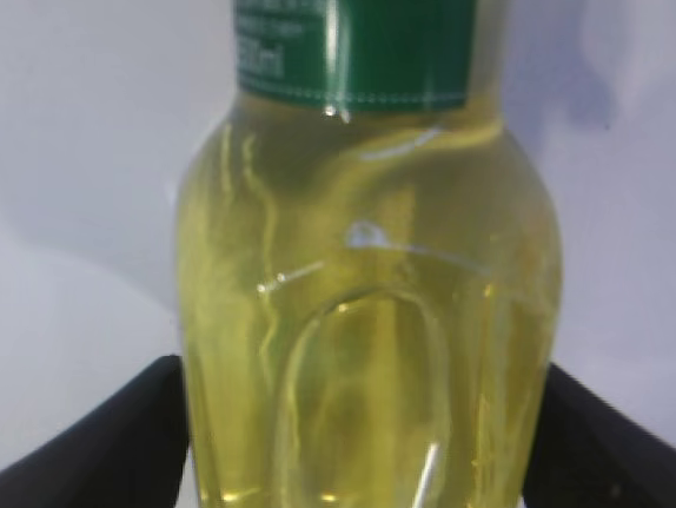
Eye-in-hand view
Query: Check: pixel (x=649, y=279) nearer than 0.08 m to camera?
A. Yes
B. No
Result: B. No
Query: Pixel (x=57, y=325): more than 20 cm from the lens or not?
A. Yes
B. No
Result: B. No
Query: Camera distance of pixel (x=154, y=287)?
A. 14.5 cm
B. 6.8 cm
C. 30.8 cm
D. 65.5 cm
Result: A. 14.5 cm
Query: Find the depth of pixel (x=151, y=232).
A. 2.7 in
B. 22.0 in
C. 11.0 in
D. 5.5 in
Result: D. 5.5 in
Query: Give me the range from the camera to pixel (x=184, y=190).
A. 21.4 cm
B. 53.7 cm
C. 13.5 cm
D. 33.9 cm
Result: C. 13.5 cm
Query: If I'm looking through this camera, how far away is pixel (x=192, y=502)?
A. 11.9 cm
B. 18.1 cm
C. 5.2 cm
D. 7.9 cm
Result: B. 18.1 cm
